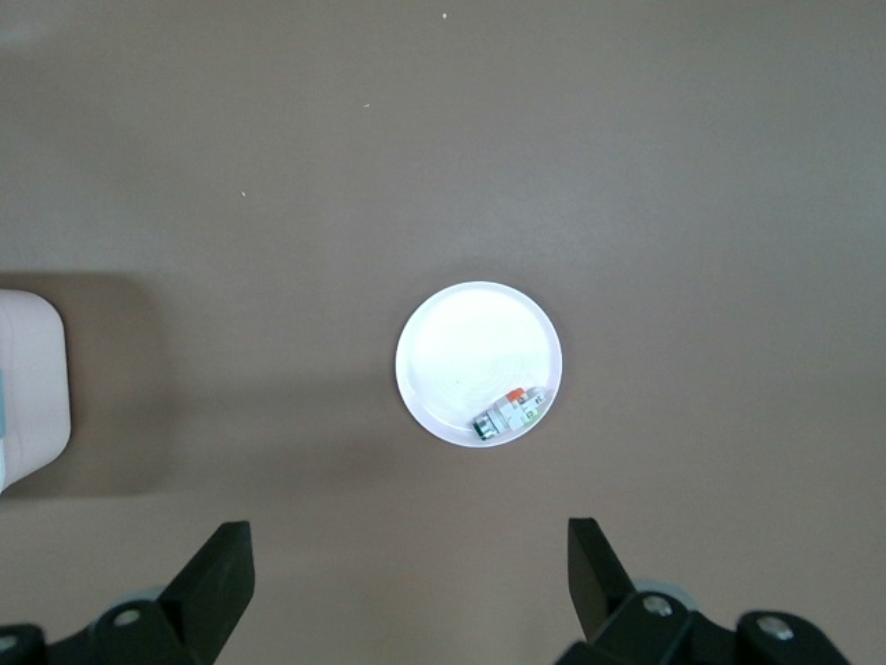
Euclidean distance, fingertips → the pink plate seen at 457,348? Reply in plain English.
The separation between the fingertips and the pink plate seen at 457,348 measures 44.8 cm.

